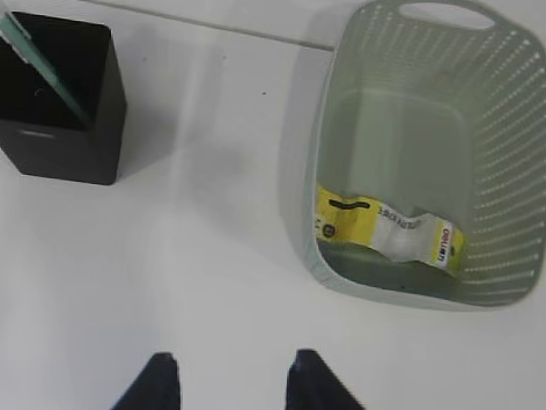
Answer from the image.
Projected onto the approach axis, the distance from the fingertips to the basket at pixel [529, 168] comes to 27.8 cm.
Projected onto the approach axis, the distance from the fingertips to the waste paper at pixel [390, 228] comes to 30.3 cm.
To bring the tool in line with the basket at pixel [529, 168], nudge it right.
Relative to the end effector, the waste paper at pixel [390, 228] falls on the right.
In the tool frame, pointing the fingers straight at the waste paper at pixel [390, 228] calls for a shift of 12.9 cm to the right and 9.4 cm down.
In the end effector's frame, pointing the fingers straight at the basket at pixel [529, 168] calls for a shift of 21.2 cm to the right and 4.0 cm down.
